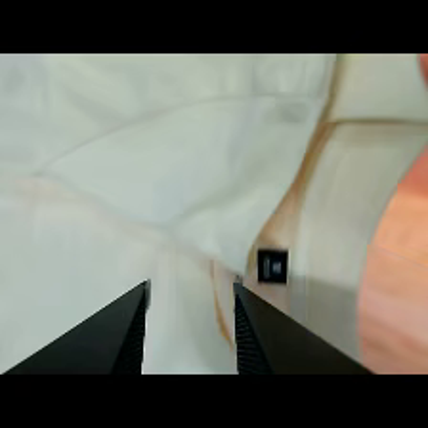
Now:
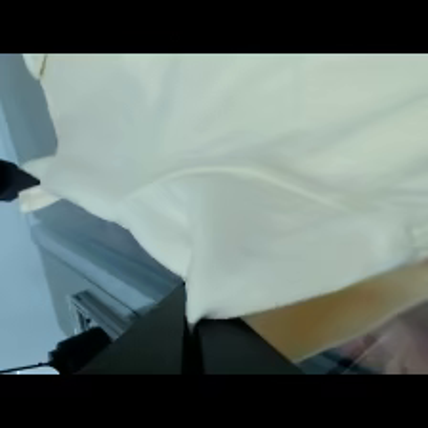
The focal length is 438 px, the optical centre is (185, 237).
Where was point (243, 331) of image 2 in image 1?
on the gripper
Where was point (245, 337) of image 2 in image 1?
on the gripper
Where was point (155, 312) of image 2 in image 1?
on the gripper
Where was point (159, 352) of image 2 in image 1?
on the gripper
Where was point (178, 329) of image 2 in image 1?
on the gripper
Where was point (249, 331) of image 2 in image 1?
on the gripper
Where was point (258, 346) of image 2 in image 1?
on the gripper
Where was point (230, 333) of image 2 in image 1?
on the gripper
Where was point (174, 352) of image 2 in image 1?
on the gripper
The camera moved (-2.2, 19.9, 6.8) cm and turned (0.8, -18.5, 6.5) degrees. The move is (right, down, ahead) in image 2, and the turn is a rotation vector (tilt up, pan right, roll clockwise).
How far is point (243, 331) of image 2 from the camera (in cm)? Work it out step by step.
Same point in image 1: it moves with the camera, so can't triangulate
Depth by eye ≈ 12.2 cm
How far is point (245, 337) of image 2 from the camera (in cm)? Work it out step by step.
Same point in image 1: it moves with the camera, so can't triangulate
Depth by eye ≈ 11.8 cm
